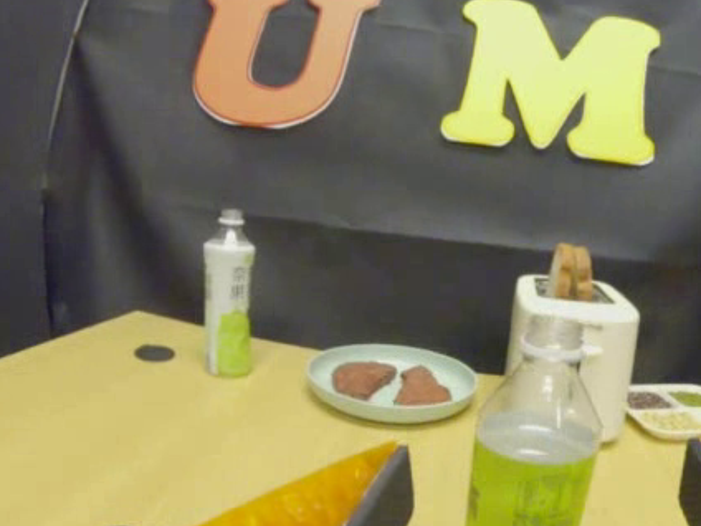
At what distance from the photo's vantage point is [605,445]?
44.8 cm

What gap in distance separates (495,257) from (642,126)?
12.81 inches

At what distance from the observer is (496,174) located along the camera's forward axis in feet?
2.432

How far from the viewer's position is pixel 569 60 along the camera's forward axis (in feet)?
2.333

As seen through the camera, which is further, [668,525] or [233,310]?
[233,310]

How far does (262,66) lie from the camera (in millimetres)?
809

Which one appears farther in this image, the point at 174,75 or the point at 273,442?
the point at 174,75

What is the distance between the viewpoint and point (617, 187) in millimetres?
705

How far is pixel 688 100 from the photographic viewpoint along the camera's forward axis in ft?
2.208

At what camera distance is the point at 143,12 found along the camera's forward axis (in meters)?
0.832

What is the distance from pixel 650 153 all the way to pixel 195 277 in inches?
29.37

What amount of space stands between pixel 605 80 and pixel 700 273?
0.382 metres

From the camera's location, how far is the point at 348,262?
78.9 centimetres

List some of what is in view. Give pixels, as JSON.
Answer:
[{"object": "wooden table", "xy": [27, 462]}]

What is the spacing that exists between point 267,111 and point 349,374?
1.557 feet

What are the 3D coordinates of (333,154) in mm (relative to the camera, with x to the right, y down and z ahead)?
(-32, -181, 787)

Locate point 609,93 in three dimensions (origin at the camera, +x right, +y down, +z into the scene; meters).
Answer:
(0.377, -0.301, 0.701)
